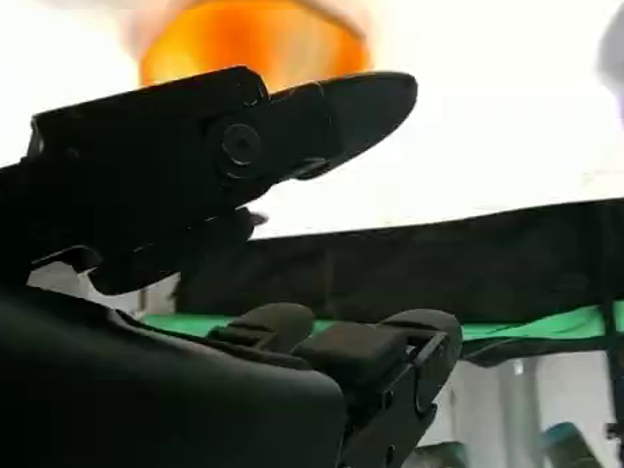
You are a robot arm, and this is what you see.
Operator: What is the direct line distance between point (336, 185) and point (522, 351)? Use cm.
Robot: About 83 cm.
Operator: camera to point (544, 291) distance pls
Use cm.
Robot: About 81 cm.
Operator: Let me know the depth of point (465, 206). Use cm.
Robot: About 51 cm.
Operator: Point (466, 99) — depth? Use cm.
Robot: About 31 cm.
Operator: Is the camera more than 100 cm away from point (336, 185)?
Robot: Nope.
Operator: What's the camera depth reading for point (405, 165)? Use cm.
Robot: About 41 cm.
